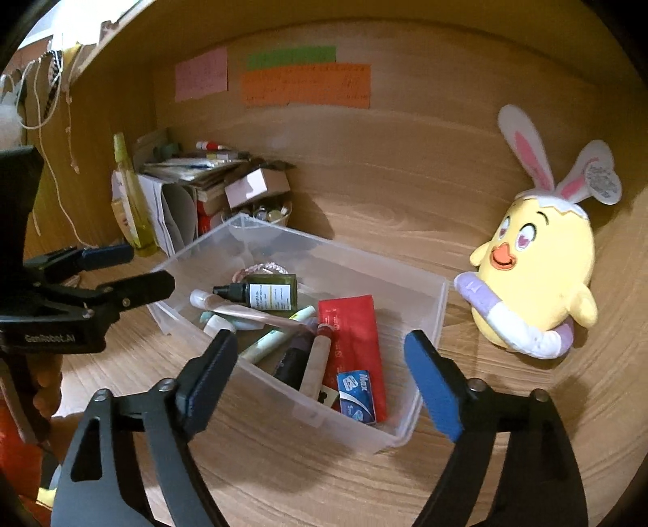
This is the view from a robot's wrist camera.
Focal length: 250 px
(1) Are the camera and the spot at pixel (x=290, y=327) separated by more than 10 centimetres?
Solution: yes
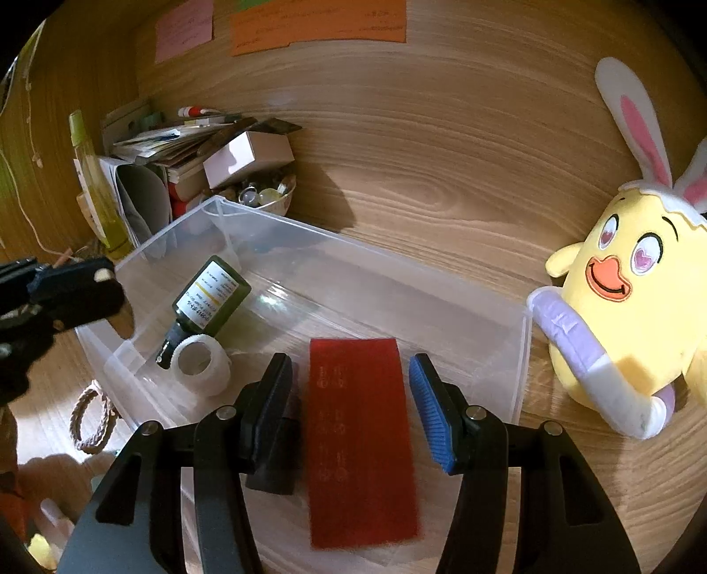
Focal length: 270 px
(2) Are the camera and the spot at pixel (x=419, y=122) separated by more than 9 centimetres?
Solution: yes
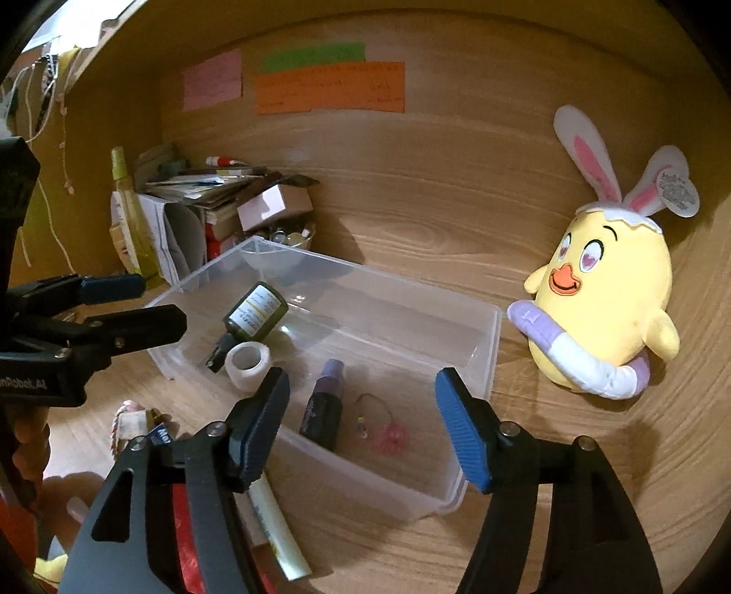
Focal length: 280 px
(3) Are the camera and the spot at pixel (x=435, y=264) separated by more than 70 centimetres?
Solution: no
